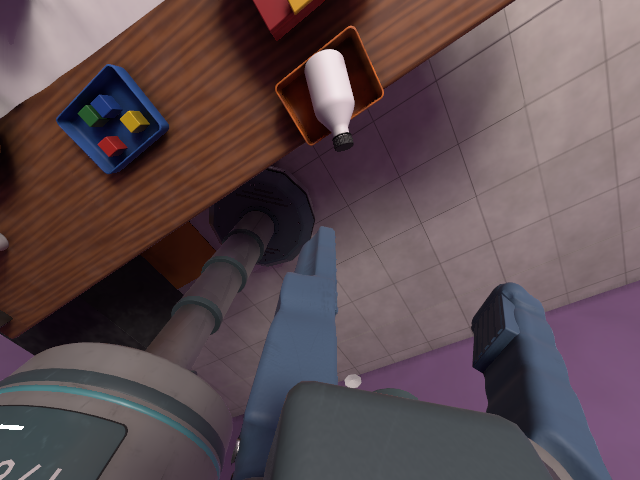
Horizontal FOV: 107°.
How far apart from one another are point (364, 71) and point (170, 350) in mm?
631

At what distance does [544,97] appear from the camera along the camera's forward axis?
1.05 meters

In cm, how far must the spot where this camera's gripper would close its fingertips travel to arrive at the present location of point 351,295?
148.9

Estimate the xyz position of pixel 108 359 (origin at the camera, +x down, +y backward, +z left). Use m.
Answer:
(0.156, -0.314, 0.277)

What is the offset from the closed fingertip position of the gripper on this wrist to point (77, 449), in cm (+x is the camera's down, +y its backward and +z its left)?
(20.0, -8.7, 24.7)

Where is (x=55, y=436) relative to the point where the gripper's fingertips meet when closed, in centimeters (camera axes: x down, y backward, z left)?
(18.8, -8.8, 27.0)

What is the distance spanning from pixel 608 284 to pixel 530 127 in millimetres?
1169

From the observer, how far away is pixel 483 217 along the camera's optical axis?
1.30 meters

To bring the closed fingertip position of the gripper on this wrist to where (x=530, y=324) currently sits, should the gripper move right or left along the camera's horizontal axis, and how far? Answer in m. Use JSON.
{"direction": "right", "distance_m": 0.085}

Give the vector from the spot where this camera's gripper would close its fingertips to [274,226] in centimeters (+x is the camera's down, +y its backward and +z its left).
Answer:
(-7.2, -99.1, 22.3)

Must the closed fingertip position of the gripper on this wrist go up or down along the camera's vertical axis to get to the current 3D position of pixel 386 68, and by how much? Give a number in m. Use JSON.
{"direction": "up", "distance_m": 0.304}

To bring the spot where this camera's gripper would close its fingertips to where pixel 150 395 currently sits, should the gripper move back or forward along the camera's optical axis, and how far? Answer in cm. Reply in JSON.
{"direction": "forward", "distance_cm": 15.0}

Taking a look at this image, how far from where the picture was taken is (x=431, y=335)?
1.71 meters

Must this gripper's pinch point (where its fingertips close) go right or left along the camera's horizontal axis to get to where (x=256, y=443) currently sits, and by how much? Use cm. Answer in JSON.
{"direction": "left", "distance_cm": 1.9}

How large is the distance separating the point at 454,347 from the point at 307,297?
6.654 ft

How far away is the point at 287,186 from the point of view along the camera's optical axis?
1102mm

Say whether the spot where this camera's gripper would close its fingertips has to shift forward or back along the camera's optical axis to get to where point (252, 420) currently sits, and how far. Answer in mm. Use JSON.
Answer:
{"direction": "back", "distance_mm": 102}

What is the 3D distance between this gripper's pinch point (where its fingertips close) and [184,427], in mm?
334

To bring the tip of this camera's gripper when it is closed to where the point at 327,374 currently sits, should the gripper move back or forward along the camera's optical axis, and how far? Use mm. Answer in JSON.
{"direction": "back", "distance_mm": 91}

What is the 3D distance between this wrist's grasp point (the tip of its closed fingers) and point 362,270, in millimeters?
1377
